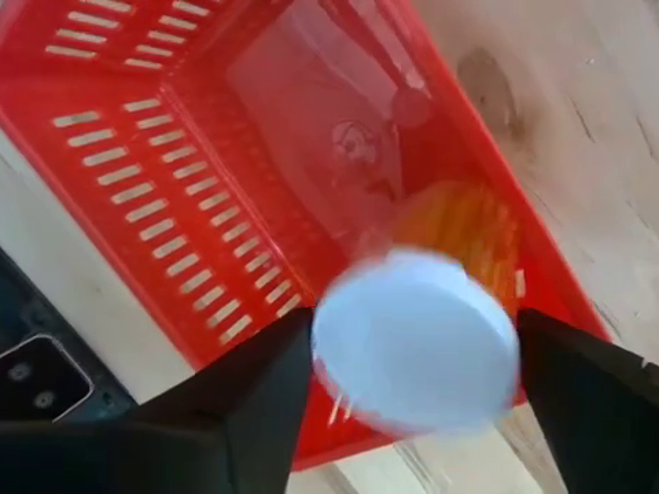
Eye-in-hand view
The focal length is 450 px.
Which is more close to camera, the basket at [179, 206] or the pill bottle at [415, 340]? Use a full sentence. From the camera's viewpoint, the closer of the basket at [179, 206] and the pill bottle at [415, 340] is the pill bottle.
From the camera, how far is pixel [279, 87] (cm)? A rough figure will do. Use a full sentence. Seen from the camera, pixel [279, 87] lies at a depth of 16 cm.
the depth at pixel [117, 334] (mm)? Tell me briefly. Pixel [117, 334] appears at a camera distance of 251 mm.
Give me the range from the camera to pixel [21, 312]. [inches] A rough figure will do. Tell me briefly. Measured from the camera, pixel [21, 312] is 10 in away.
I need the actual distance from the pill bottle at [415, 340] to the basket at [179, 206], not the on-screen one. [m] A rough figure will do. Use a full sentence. Measured point to point, the pill bottle at [415, 340] and the basket at [179, 206] are 0.10 m apart.
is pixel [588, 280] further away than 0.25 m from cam nope
